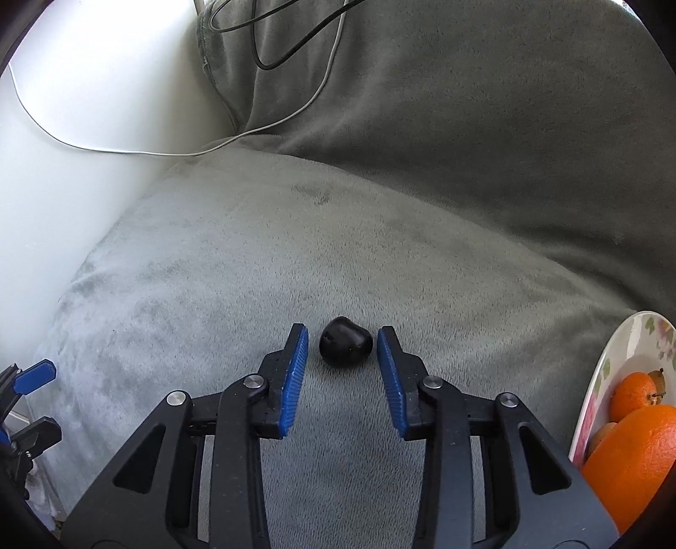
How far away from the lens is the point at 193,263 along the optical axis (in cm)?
17.1

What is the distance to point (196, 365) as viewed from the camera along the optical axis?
128 mm

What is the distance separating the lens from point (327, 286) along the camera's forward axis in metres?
0.148

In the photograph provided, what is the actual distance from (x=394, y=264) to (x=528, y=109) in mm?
135

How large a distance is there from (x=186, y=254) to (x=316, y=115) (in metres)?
0.173

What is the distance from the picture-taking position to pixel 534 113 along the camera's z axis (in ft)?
0.344

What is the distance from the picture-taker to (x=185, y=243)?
0.606ft

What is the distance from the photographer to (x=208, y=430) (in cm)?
6.2

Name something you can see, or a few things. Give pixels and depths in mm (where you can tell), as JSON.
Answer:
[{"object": "dark fruit", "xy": [345, 347], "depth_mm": 113}, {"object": "floral plate", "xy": [613, 363]}, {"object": "grey cushion", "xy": [296, 262], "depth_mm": 160}]

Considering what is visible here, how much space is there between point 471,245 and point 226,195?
20.1cm

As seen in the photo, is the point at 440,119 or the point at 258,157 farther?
the point at 258,157

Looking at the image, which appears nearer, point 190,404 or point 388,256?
point 190,404

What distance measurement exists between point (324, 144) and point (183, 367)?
216mm

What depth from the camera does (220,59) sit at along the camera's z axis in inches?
8.00

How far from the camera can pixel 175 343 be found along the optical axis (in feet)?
0.450

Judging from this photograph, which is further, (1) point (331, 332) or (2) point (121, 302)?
(2) point (121, 302)

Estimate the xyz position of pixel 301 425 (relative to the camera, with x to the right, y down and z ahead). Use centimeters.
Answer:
(-1.8, 7.6, 10.7)

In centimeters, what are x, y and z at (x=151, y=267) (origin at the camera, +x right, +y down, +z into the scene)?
(-15.5, 0.1, 17.5)
